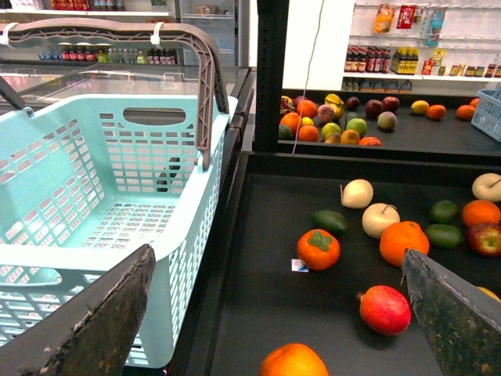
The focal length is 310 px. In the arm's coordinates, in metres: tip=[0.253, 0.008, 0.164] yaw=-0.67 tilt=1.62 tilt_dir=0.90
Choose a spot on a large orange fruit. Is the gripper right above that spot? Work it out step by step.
Large orange fruit: at (294, 359)
Where the gripper would land: below the picture
Gap right in the picture ≈ 0.060 m
Gap up in the picture ≈ 0.182 m
Picture right, in the arm's axes = (cos(yaw), sin(yaw)) = (cos(-0.67), sin(-0.67)) = (0.784, -0.621)
Picture up, in the arm's axes = (-sin(yaw), cos(yaw)) = (0.621, 0.784)
Move = gap right * picture right + gap up * picture up = 0.060 * (0.784, -0.621) + 0.182 * (0.621, 0.784) = (0.160, 0.105) m
New position = tip + move = (0.253, 0.008) + (0.160, 0.105) = (0.413, 0.113) m
Length of the move = sqrt(0.160^2 + 0.105^2) = 0.191 m
Lined up (within 0.02 m)? 0.191 >= 0.02, so no
